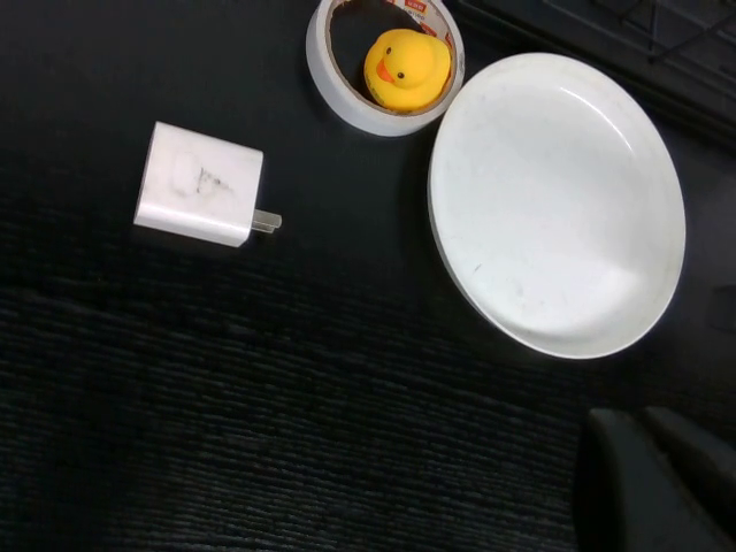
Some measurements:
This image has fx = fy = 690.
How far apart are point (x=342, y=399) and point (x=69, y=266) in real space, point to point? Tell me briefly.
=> From point (x=342, y=399) to point (x=69, y=266) it is 15.4 cm.
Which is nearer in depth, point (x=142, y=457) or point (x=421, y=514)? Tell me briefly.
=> Between point (x=421, y=514) and point (x=142, y=457), the nearer to the camera turns out to be point (x=142, y=457).
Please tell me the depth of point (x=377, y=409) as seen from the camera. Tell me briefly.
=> Looking through the camera, point (x=377, y=409) is about 38.5 cm away.
